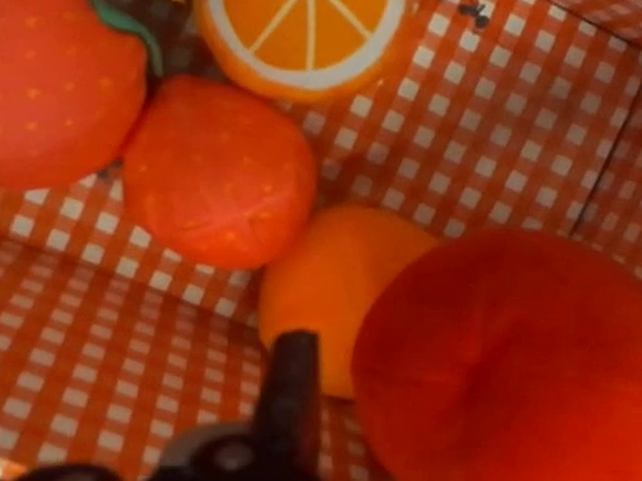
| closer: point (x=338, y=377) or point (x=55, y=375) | Point (x=55, y=375). |
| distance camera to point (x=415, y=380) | 20cm. |
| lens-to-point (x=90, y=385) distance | 22cm. |
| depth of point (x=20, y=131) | 22cm. |
